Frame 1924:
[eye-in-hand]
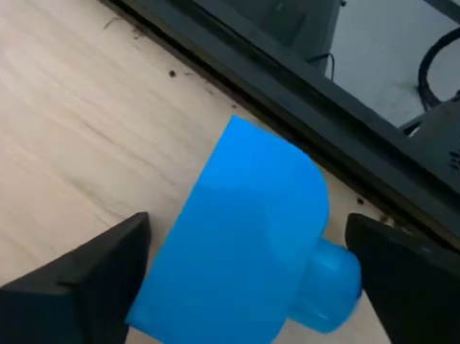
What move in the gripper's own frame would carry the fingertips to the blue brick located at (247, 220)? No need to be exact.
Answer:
left 0 cm, up 2 cm, back 3 cm
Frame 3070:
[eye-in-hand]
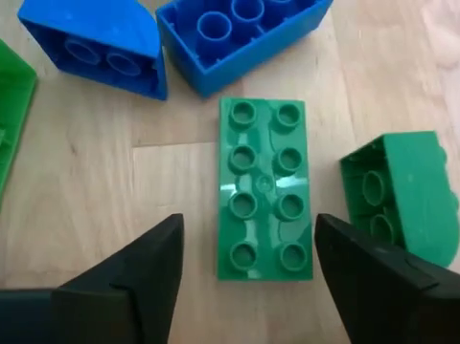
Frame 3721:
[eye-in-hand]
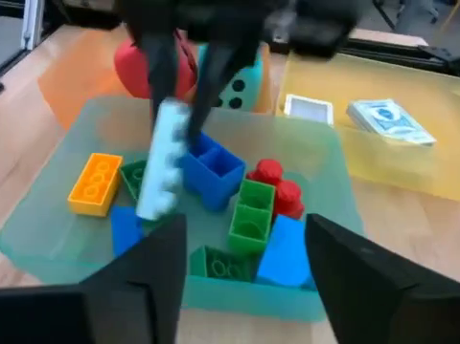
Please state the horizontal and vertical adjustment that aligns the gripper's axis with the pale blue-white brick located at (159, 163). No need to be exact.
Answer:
left 4 cm, up 1 cm
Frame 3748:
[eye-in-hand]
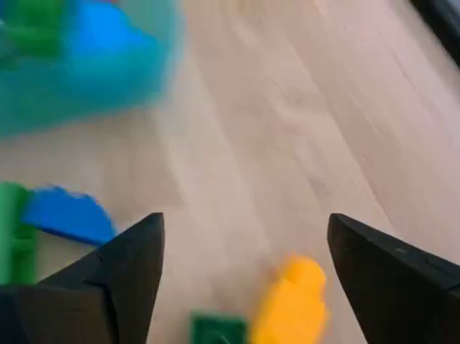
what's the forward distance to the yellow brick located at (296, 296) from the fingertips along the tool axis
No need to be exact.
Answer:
4 cm
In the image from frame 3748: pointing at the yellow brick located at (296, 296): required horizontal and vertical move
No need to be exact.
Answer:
right 3 cm, down 6 cm
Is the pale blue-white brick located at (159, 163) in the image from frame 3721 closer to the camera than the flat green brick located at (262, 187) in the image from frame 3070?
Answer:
no
